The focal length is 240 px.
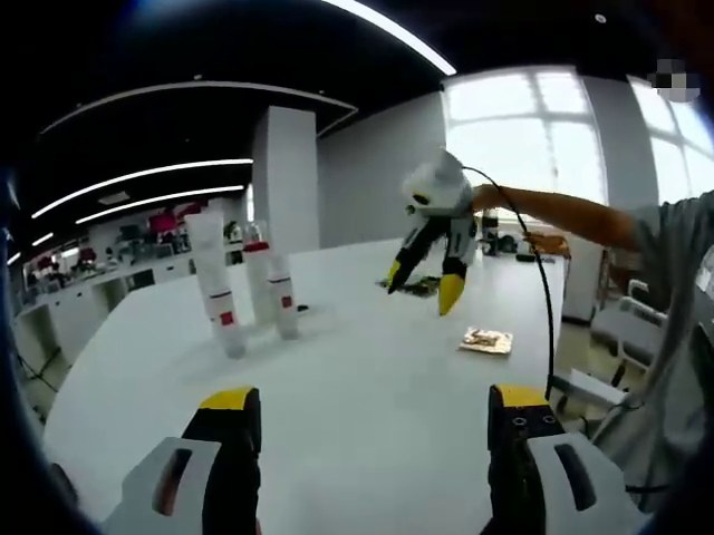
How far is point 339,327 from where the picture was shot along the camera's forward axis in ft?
1.12

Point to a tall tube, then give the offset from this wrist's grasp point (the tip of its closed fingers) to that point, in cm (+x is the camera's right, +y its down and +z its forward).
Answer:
[211, 279], offset (-18.5, -5.4, 11.4)

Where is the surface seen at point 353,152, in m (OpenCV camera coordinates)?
(-0.237, -1.999, 3.254)

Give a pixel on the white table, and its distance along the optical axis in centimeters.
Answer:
[368, 356], 26.3 centimeters

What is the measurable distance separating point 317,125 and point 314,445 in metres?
4.26

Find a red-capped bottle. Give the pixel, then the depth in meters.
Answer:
(258,281), 0.343 meters

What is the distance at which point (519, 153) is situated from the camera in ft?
5.76

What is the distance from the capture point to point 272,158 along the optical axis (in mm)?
2442

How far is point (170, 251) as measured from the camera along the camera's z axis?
285.3cm

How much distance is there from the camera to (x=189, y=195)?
3903 millimetres

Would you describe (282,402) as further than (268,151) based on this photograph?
No

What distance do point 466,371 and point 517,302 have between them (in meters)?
0.25

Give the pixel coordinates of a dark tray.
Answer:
[425,288]

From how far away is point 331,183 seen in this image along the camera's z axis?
3.72 metres

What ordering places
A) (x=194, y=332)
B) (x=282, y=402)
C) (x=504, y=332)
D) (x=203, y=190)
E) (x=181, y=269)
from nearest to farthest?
(x=282, y=402) < (x=504, y=332) < (x=194, y=332) < (x=181, y=269) < (x=203, y=190)

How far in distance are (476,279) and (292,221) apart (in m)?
2.69

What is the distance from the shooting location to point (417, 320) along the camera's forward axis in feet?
1.14

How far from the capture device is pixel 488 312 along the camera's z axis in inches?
13.97

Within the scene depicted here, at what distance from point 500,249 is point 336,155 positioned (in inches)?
134.95

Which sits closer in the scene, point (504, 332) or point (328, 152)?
point (504, 332)

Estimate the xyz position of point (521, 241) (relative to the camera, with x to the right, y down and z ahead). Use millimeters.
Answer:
(707, -188, 919)

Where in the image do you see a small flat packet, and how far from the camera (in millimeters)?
(488, 340), 267 millimeters
